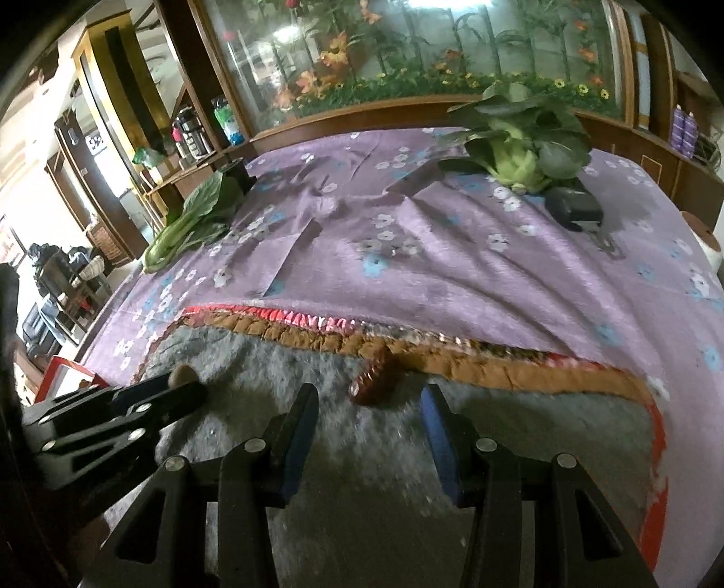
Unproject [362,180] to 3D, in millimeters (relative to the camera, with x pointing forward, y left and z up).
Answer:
(331, 4, 184)

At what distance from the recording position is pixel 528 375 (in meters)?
0.122

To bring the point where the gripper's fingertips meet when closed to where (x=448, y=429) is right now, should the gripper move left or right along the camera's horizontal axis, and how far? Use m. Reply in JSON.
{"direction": "right", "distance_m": 0.026}

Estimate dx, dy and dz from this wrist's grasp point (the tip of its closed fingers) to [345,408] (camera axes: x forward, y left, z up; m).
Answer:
(0.013, 0.011, -0.010)

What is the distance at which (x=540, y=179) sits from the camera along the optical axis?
0.209 m

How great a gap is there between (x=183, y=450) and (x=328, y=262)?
18.6cm

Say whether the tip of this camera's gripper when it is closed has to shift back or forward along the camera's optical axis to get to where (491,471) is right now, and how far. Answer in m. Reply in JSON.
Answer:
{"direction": "back", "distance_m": 0.066}

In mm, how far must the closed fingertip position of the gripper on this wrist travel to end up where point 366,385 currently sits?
9

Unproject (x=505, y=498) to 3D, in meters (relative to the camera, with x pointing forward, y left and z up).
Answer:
(0.052, -0.035, -0.044)

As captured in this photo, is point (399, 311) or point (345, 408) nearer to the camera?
point (345, 408)

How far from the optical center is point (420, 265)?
0.198m

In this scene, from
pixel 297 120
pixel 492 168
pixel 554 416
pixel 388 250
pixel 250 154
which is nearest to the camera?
pixel 554 416

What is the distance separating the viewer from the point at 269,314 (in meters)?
0.194

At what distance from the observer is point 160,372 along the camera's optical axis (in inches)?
7.63

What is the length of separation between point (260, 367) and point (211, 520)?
0.106 meters

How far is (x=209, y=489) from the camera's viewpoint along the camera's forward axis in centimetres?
6.2

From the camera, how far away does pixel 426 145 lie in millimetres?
373

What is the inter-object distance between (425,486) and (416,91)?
1.256 metres

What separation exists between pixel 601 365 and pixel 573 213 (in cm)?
14.7

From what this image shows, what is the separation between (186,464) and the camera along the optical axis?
0.064m

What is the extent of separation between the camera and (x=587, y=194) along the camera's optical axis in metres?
0.178

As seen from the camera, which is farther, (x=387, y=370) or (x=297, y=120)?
(x=297, y=120)

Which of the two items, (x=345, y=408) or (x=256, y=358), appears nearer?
(x=345, y=408)

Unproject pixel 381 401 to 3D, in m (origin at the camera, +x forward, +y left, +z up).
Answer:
(0.141, -0.008, -0.042)

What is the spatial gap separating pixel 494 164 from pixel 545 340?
21.4 cm

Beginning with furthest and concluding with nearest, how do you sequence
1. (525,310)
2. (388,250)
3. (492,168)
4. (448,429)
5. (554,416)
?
(492,168) → (388,250) → (525,310) → (554,416) → (448,429)

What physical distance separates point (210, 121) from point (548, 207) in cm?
166.1
